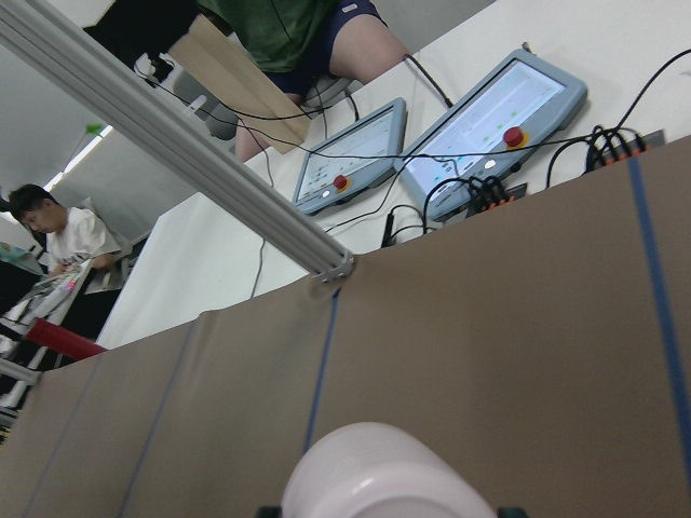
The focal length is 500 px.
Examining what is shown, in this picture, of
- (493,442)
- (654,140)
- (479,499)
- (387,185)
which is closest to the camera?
(479,499)

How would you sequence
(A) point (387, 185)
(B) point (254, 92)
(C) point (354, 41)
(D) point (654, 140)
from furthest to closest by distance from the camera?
(C) point (354, 41)
(B) point (254, 92)
(A) point (387, 185)
(D) point (654, 140)

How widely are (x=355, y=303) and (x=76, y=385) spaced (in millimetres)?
911

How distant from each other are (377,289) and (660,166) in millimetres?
350

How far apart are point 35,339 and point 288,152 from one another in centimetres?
85.7

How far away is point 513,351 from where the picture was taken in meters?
0.491

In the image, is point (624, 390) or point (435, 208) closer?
point (624, 390)

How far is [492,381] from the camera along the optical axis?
1.600 feet

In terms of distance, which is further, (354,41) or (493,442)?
(354,41)

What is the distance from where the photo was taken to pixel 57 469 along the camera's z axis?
103.6cm

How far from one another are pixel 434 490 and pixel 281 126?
1.300 metres

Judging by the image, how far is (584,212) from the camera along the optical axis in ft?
1.712

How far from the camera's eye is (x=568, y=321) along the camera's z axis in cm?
46.9

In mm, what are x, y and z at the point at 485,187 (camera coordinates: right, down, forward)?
(195, -99, 703)

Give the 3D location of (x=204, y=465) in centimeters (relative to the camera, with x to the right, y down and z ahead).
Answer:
(-20.5, 30.0, 71.9)

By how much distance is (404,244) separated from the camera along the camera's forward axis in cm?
68.6

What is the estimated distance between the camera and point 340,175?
104.3 cm

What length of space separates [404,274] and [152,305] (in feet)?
3.402

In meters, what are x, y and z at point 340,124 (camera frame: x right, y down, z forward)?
(-0.016, -0.337, 1.265)

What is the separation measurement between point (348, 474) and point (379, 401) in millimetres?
451

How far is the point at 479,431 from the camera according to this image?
1.537 ft

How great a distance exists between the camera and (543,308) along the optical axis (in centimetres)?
49.4

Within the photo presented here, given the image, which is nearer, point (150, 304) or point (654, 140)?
point (654, 140)
